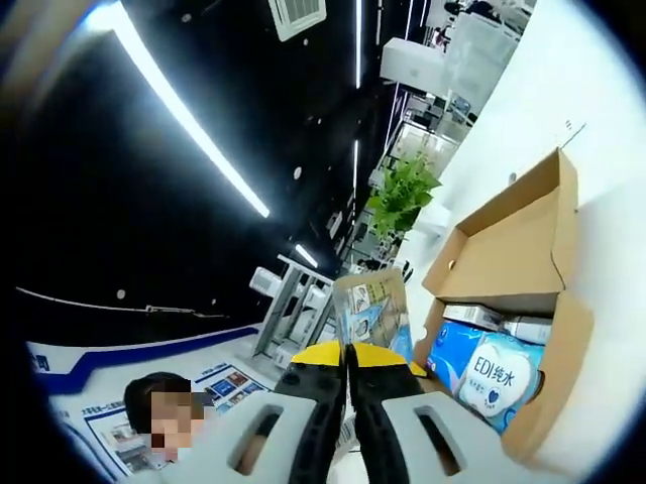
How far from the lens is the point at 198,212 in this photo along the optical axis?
1921 mm

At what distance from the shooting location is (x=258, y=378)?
6.331 feet

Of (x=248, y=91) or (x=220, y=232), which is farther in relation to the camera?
(x=220, y=232)

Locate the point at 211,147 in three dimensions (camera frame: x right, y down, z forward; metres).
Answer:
(-1.165, -0.891, 1.510)

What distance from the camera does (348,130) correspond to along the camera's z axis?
402.1 cm

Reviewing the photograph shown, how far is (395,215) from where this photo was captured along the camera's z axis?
0.737 m

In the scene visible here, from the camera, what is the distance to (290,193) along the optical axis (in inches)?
132.04

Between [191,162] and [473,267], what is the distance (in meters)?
2.241

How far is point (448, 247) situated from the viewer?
373 millimetres

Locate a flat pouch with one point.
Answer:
(371, 308)

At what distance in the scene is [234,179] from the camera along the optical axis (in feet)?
6.453

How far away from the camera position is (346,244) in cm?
543.7

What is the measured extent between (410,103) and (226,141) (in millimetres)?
4787

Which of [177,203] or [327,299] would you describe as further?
[327,299]

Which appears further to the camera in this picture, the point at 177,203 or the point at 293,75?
the point at 293,75

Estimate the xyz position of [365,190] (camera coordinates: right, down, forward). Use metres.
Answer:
(0.681, -1.499, 5.519)

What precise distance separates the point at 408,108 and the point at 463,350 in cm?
600.2

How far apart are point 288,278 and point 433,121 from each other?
4.929 m
